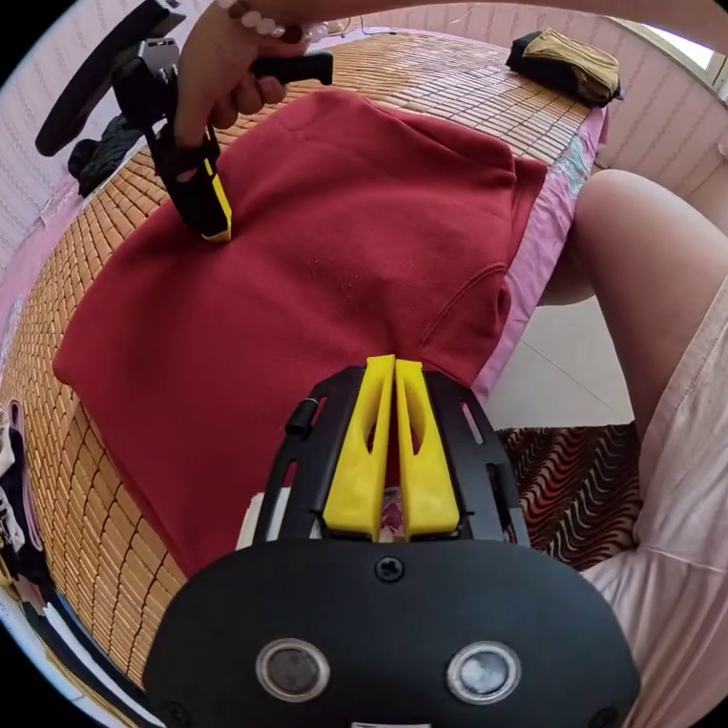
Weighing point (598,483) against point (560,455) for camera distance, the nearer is point (598,483).
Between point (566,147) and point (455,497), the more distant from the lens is point (566,147).
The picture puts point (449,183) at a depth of 187 millimeters.
